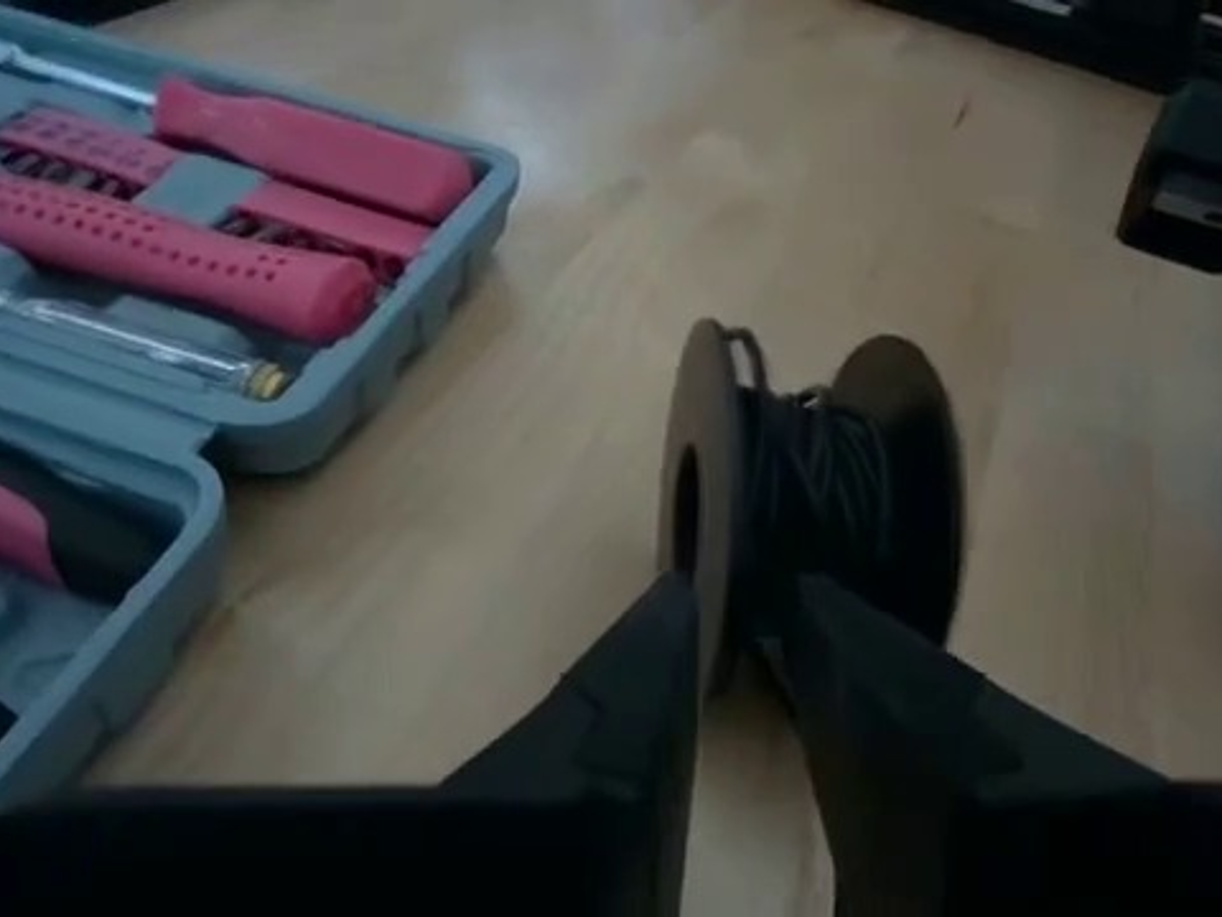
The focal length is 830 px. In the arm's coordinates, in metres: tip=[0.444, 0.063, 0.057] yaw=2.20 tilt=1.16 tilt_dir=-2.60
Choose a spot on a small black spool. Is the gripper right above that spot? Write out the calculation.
Small black spool: pixel (828, 497)
Going straight down, the gripper lands at: (671, 787)
Gap right in the picture ≈ 0.013 m
Gap up in the picture ≈ 0.020 m
Picture right, in the arm's axes = (cos(yaw), sin(yaw)) = (cos(2.20), sin(2.20)) = (-0.589, 0.808)
Picture up, in the arm's axes = (-sin(yaw), cos(yaw)) = (-0.808, -0.589)
Move = gap right × picture right + gap up × picture up = 0.013 × (-0.589, 0.808) + 0.020 × (-0.808, -0.589) = (-0.024, -0.001) m
Target = tip + move = (0.444, 0.063) + (-0.024, -0.001) = (0.420, 0.062) m
Distance to move = √((-0.024)² + (-0.001)²) = 0.024 m
Lined up (within 0.02 m)? 0.024 ≥ 0.02, so no
